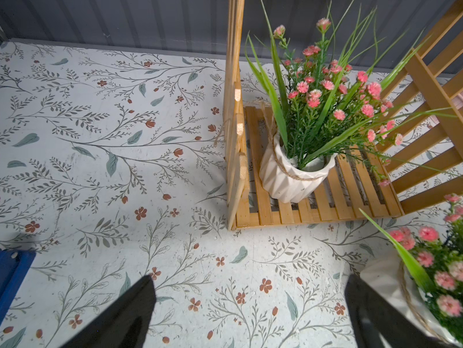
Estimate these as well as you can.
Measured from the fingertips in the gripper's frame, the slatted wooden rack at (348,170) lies 0.174 m to the right, 0.061 m down and 0.242 m forward.
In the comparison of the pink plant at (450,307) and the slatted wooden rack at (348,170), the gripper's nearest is the pink plant.
